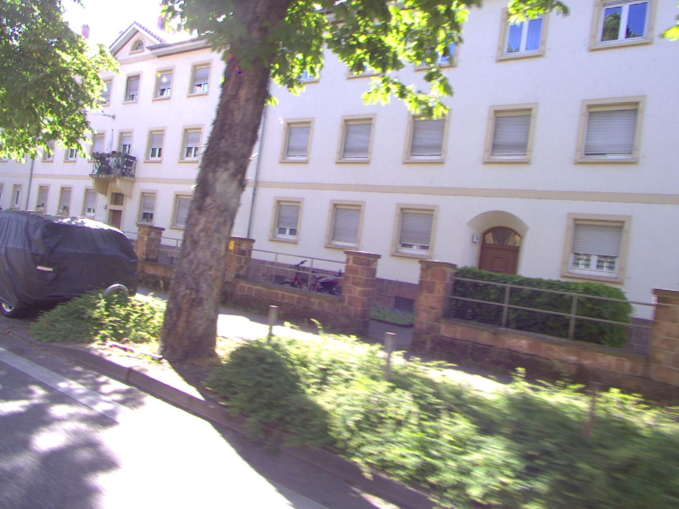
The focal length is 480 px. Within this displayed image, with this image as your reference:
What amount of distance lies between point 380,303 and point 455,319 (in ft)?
24.9

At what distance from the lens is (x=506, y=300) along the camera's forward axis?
27.7 ft

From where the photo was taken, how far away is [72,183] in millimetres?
27934

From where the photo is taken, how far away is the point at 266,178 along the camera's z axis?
63.6 ft

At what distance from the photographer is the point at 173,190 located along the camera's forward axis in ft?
74.6

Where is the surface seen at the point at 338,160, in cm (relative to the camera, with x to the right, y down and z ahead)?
(-4, -327, 1744)

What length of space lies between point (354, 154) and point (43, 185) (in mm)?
22634

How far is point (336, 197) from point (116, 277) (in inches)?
405

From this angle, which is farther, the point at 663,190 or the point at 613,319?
the point at 663,190

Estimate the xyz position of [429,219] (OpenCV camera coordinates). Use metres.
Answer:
(2.92, -1.09, 15.53)

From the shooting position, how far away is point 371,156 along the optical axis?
1674 centimetres

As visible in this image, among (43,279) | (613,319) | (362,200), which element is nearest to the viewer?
(43,279)

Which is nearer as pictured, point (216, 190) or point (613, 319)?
point (216, 190)

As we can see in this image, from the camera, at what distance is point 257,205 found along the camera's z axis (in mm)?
19566

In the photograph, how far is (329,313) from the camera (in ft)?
32.3

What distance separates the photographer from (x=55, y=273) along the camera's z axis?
7.32 meters

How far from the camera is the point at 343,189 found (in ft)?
56.7

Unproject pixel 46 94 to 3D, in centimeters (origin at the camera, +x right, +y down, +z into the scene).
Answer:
(-617, -324, 1018)

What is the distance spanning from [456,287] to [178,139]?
17813 millimetres

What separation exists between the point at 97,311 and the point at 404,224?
10.9 m

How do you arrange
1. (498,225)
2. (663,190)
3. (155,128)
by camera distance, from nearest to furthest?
(663,190) < (498,225) < (155,128)

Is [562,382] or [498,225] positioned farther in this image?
[498,225]

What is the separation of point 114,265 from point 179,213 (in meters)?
15.1
